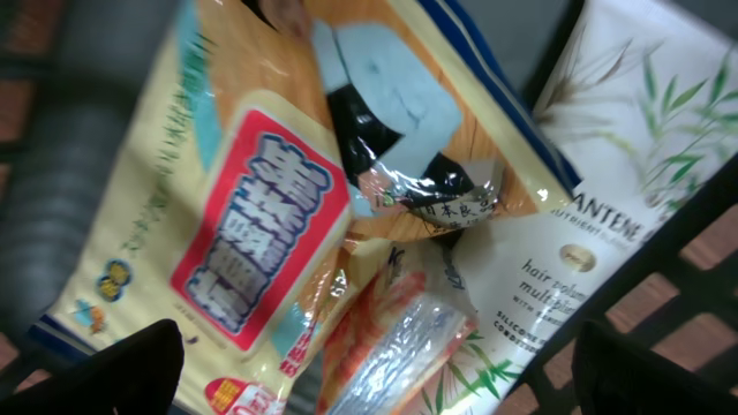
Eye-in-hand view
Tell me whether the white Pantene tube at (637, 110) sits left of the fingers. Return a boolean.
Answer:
False
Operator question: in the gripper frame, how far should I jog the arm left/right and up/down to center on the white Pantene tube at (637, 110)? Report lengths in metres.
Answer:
0.089 metres to the right, 0.048 metres up.
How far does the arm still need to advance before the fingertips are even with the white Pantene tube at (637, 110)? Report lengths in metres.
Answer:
Approx. 0.054 metres.
